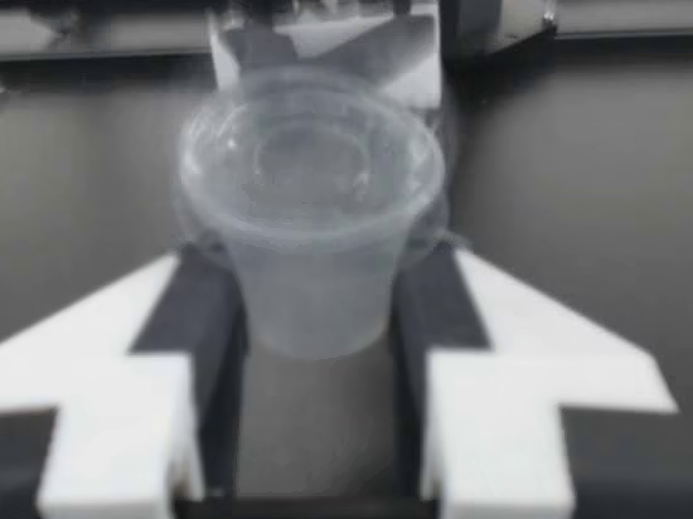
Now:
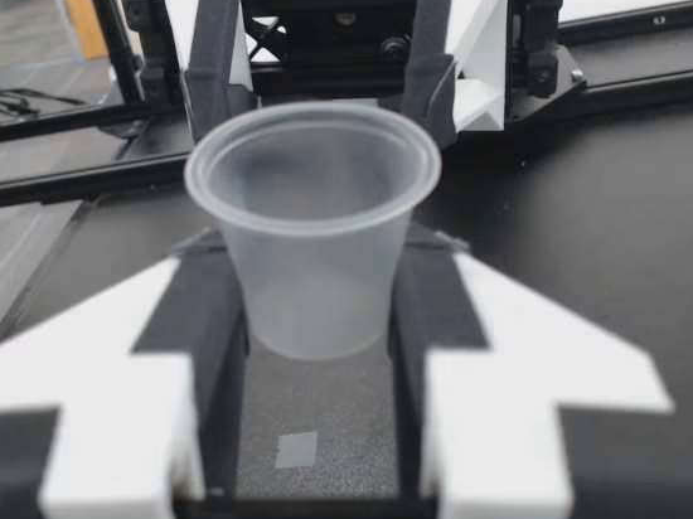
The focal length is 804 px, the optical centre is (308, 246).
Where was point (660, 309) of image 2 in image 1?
[627, 165]
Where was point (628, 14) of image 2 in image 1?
out of view
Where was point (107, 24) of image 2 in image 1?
out of view
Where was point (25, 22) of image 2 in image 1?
out of view
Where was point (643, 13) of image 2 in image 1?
out of view
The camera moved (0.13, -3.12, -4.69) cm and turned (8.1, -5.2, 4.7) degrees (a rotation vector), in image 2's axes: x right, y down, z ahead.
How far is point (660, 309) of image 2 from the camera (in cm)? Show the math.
Same point in image 1: (627, 165)
Lens distortion: small
Without the rotation = (627, 165) rotated by (-8.1, 5.2, -4.7) degrees = (709, 248)
Disparity in y = 248 - 309 = -61 px
Pixels from centre = 248 - 246 = 2 px
Depth = (focal length * move down - pixels from centre * move ahead) / disparity = (804 * (-3.12) - 2 * (-4.69)) / (-61) = (-2508.48 - (-9.38)) / (-61) = -2499.1 / (-61) = 41.0 cm
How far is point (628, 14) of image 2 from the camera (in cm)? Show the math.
Same point in image 1: out of view, so can't triangulate
Estimated depth: about 75.0 cm
